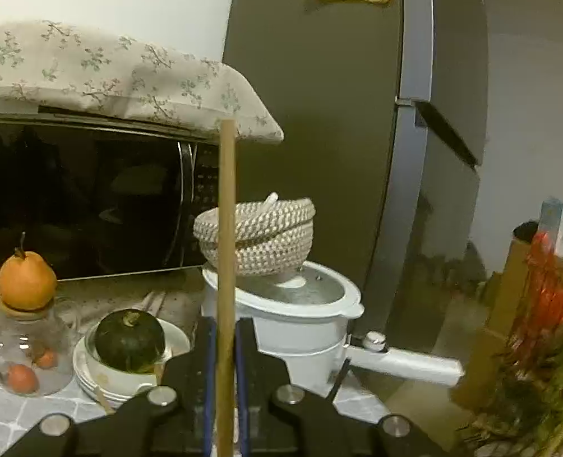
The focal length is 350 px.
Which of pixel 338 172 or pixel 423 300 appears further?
pixel 423 300

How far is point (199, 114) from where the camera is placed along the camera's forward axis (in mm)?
541

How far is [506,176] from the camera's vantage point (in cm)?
235.7

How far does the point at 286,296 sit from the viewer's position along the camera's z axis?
17.79 inches

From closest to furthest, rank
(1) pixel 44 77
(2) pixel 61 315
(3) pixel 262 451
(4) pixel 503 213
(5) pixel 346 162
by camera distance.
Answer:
1. (3) pixel 262 451
2. (1) pixel 44 77
3. (2) pixel 61 315
4. (5) pixel 346 162
5. (4) pixel 503 213

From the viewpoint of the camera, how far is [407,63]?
57.7cm

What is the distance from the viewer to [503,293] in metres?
0.936

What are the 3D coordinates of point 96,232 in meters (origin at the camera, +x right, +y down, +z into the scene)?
(-0.282, 0.005, 0.474)

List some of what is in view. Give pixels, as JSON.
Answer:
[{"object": "long wooden chopstick", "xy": [226, 282]}]

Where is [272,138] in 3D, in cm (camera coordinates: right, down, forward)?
(-1.3, -16.7, 62.9)

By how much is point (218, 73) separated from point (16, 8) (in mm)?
526

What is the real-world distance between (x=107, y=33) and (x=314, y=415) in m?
0.529

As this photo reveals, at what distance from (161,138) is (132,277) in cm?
26.1

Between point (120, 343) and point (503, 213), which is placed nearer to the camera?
point (120, 343)

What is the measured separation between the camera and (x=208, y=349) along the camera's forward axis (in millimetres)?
96

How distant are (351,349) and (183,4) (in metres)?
0.941

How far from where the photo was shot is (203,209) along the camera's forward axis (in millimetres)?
619

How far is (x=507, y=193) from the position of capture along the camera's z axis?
2.358m
